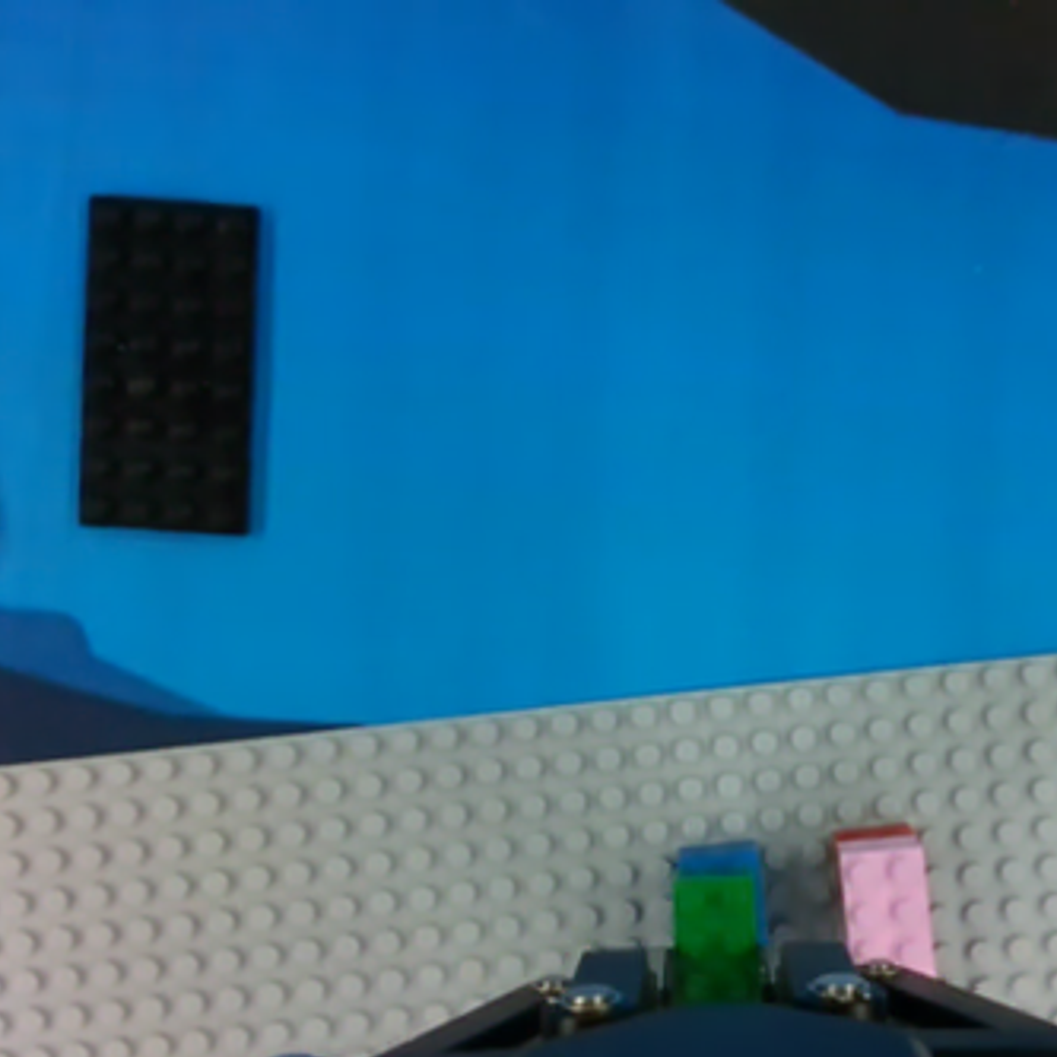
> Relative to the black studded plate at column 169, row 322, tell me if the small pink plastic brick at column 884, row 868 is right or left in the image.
Right.
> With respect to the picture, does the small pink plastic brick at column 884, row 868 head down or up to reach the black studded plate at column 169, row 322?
Up.
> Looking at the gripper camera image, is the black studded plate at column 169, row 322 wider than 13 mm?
Yes.
